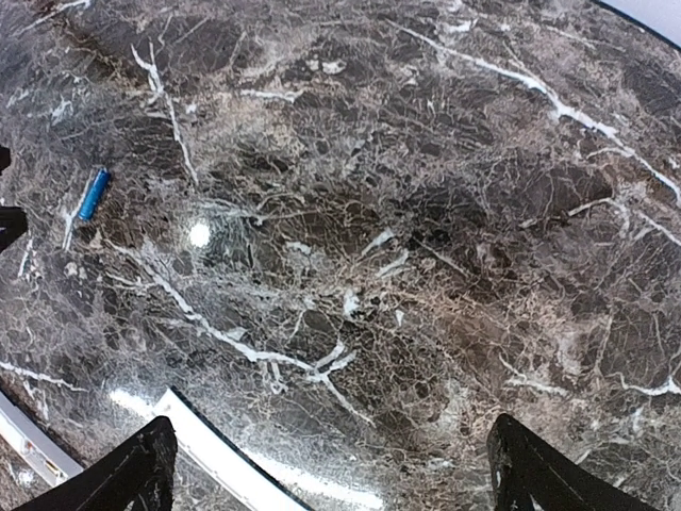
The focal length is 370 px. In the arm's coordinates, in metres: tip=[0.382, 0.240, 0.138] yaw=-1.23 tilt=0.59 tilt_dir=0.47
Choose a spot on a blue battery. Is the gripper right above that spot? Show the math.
Blue battery: pixel (98, 186)
Spot straight below the gripper: (349, 369)
Gap right in the image ≈ -0.193 m
Gap up in the image ≈ 0.126 m
Image right, in the arm's axes = (cos(yaw), sin(yaw)) = (cos(-1.23), sin(-1.23)) = (0.334, -0.942)
Image up, in the arm's axes = (-sin(yaw), cos(yaw)) = (0.942, 0.334)
Move = gap right × image right + gap up × image up = -0.193 × (0.334, -0.942) + 0.126 × (0.942, 0.334) = (0.054, 0.224) m
Target = tip + move = (0.382, 0.240) + (0.054, 0.224) = (0.436, 0.464) m
Distance to move = √(0.054² + 0.224²) = 0.230 m
Lined up (within 0.02 m)? 0.230 ≥ 0.02, so no
